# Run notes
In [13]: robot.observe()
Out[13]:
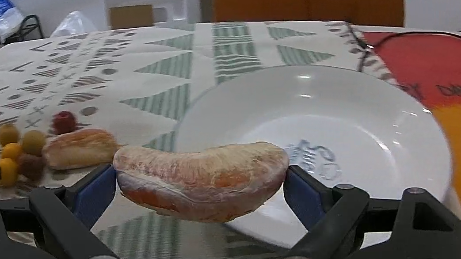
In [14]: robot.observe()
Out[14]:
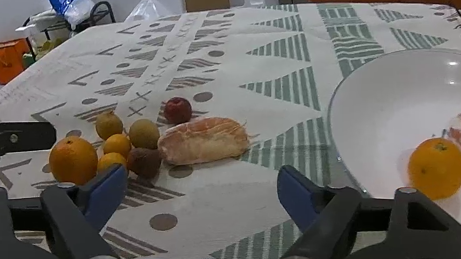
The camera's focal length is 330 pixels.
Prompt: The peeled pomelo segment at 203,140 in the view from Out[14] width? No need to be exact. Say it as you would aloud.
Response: thirty-six millimetres

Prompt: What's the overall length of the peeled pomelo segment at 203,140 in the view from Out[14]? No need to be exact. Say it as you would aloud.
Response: sixty-nine millimetres

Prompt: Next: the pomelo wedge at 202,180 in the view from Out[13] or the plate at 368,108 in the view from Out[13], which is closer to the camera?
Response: the pomelo wedge

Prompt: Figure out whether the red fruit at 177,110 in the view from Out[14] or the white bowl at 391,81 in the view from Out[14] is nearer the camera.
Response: the white bowl

